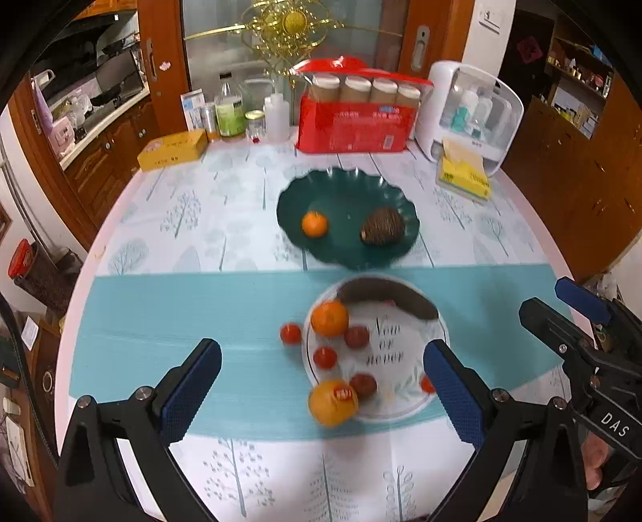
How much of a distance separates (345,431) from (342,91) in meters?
0.584

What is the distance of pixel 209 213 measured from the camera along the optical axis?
41.4 cm

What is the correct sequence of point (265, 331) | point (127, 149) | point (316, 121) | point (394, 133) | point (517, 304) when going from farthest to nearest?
point (127, 149) > point (394, 133) > point (316, 121) > point (517, 304) > point (265, 331)

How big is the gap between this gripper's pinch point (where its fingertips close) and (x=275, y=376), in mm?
175

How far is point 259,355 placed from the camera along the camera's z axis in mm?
285

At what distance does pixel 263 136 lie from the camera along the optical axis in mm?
567

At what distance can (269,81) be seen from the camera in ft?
1.457

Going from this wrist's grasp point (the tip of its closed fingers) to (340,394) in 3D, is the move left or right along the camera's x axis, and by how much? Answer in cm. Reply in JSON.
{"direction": "right", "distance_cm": 2.1}

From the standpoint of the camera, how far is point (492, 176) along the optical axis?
584mm

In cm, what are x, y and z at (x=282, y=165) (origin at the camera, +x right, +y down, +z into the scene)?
(-8.3, -23.6, 50.6)

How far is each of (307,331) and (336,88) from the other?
1.489 ft

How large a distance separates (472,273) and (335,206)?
0.892 ft

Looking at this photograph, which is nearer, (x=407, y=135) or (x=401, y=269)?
(x=401, y=269)

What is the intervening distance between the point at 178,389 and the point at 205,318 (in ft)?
0.851

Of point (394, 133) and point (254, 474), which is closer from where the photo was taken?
point (254, 474)

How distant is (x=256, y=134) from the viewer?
1.862 ft

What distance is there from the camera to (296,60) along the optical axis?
0.485 m

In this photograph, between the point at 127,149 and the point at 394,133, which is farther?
the point at 127,149

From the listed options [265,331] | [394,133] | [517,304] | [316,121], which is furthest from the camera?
[394,133]

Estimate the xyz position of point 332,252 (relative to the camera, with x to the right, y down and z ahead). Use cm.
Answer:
(1.9, -2.9, 36.5)

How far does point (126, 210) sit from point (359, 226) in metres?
0.506

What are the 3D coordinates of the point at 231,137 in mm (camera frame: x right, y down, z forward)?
(-235, -358, 558)

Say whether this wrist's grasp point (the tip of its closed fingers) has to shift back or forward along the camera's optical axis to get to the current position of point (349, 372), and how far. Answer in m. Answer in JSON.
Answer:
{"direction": "forward", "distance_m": 0.150}

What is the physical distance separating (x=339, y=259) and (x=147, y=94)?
81.77 inches

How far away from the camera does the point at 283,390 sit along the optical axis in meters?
0.264

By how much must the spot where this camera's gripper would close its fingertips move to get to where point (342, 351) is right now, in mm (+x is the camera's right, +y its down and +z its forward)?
(29, 64, 164)

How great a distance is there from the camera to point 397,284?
0.316m
